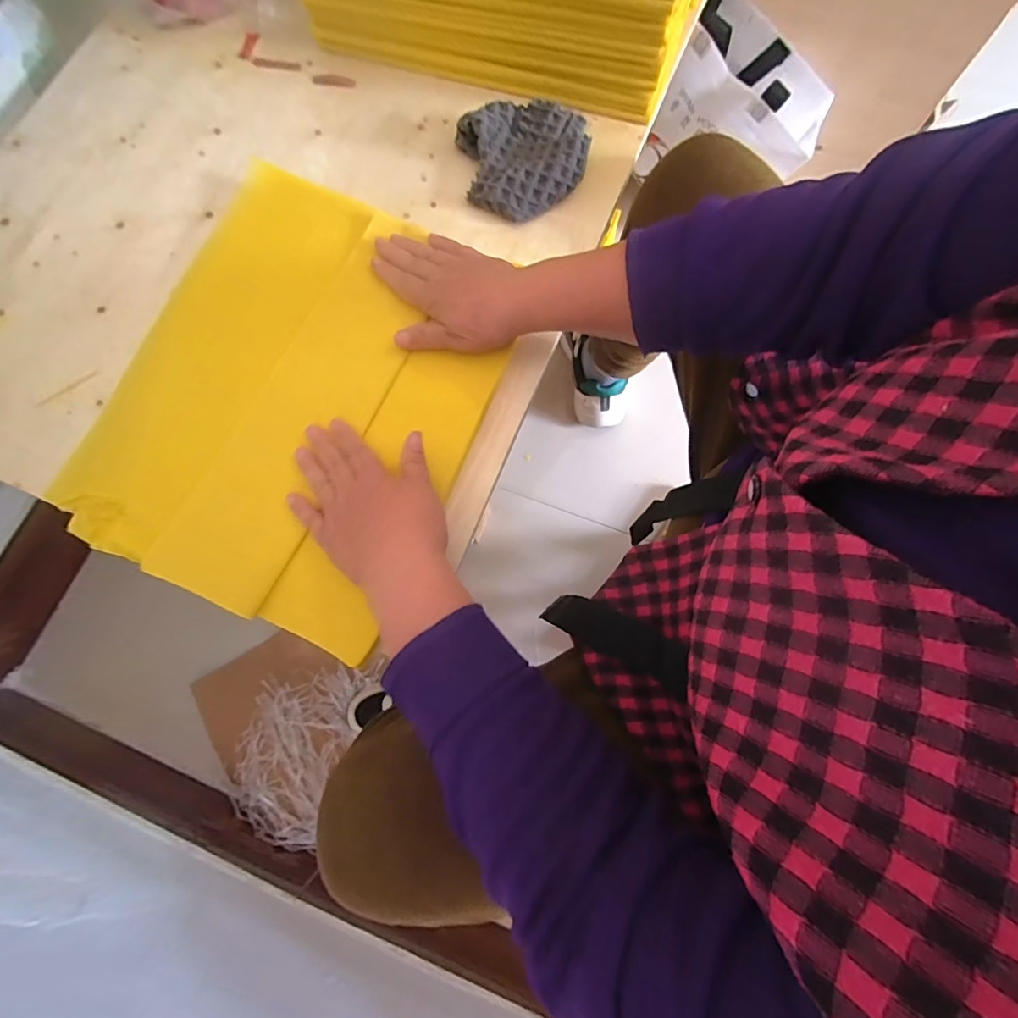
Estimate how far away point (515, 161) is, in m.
0.423
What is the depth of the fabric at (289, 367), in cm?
39.6
